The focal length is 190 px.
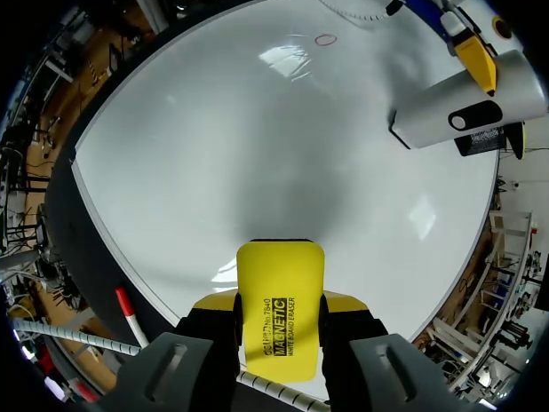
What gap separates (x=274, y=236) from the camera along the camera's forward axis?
16.7 centimetres

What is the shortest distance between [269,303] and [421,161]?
0.769ft

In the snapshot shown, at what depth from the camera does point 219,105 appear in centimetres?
16.4

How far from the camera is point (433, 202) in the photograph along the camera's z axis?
0.179 m

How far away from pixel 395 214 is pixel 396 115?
11.3cm

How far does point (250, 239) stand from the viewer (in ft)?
0.544

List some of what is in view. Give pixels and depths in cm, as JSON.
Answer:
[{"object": "eraser", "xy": [280, 301], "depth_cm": 8.8}]

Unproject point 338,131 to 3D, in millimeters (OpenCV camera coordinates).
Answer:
(63, -75, 171)

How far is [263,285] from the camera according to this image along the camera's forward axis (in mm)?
90

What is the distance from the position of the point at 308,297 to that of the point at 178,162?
0.161 metres

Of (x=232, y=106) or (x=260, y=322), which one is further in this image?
(x=232, y=106)

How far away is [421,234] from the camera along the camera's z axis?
0.178 meters

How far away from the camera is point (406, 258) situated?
0.176 metres

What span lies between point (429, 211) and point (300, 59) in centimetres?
24.4

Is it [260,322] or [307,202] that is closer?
[260,322]

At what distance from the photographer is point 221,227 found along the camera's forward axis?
0.539 feet

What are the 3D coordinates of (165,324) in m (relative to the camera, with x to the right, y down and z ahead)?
(-0.132, 0.139, 0.162)

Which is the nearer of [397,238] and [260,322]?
[260,322]
